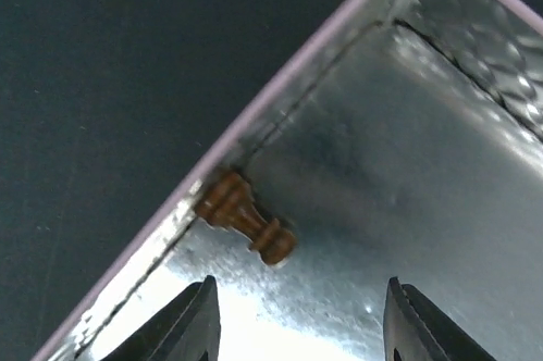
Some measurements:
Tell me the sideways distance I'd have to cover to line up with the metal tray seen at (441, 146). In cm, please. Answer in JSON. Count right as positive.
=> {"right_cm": 4.1}
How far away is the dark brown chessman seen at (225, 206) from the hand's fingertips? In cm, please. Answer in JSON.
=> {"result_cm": 3.5}
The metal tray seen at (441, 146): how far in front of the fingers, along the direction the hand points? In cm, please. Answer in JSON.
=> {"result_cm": 4.6}
